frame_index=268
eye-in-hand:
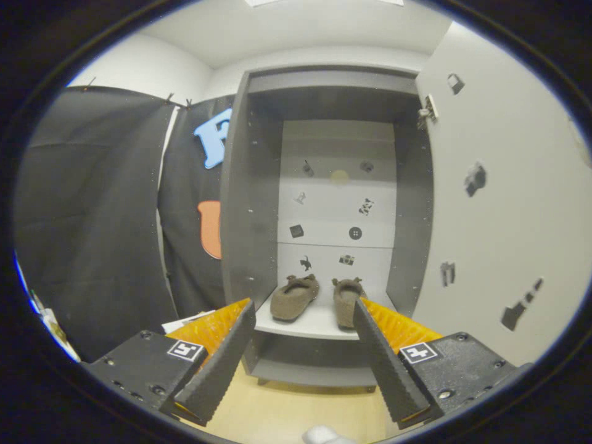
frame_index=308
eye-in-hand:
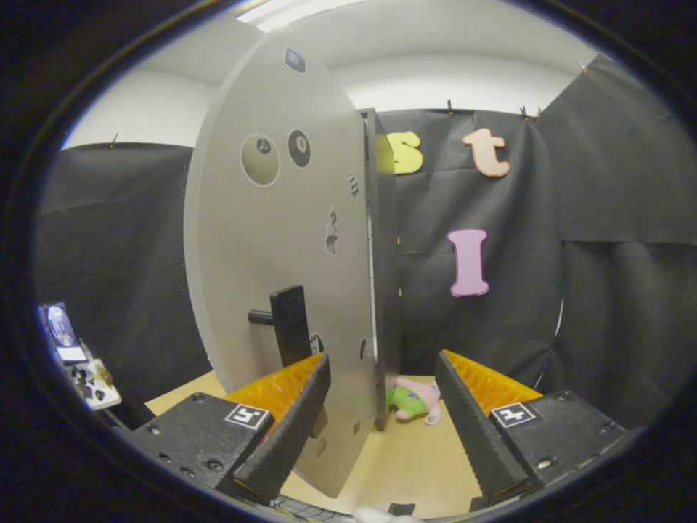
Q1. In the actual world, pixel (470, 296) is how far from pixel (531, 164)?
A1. approx. 74.3 cm

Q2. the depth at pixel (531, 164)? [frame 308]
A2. approx. 73.0 cm

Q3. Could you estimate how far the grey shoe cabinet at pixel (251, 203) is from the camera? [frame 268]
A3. approx. 42.1 cm

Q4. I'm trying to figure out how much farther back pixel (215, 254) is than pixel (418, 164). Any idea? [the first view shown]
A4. approx. 49.0 cm

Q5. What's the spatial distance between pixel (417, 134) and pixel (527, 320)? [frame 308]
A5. approx. 107.2 cm

